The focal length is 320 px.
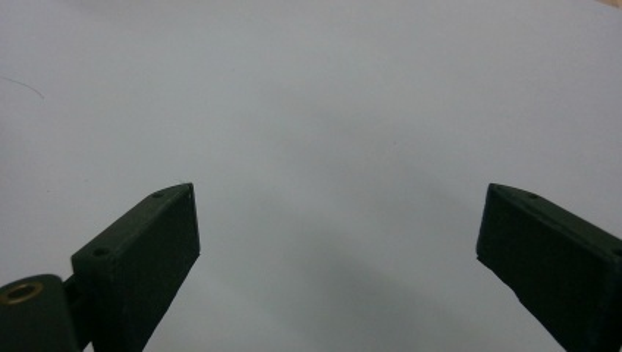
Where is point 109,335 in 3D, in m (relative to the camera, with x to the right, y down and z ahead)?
(-0.039, 0.031, 0.061)

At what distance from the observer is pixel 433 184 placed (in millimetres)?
168

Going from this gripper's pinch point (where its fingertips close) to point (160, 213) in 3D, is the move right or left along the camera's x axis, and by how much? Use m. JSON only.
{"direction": "left", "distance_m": 0.044}

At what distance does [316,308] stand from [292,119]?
10.1 cm

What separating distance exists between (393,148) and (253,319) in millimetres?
112

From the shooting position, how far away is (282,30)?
220mm

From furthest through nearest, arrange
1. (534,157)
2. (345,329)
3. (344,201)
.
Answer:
(534,157) → (344,201) → (345,329)

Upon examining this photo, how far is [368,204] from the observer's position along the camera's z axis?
0.159m

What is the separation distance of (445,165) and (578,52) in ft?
0.547

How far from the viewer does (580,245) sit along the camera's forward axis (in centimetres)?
6.3

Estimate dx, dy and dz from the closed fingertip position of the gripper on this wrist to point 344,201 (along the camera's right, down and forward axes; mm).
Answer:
(8, 6, 46)

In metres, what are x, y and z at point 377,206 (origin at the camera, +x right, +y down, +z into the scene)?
(0.034, 0.015, 0.159)

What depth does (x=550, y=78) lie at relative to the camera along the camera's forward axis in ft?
0.721

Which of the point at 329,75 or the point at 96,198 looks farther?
the point at 329,75

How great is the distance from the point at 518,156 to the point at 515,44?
4.16 inches

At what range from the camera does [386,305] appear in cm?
13.6

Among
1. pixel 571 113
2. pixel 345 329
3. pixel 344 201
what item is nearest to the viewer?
pixel 345 329

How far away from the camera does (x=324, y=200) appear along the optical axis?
0.520ft

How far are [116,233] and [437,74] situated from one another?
0.207 metres

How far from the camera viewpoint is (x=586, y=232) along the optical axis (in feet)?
0.216

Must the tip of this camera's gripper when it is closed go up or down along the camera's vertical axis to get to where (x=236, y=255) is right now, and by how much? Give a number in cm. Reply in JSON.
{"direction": "down", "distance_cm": 2.9}

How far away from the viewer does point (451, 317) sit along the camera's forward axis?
5.34 inches

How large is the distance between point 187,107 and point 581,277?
18.0cm

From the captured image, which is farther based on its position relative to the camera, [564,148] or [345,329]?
[564,148]

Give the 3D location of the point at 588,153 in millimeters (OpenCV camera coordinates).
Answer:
(167, -13, 189)

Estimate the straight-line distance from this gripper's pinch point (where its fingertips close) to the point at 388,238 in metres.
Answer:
0.053
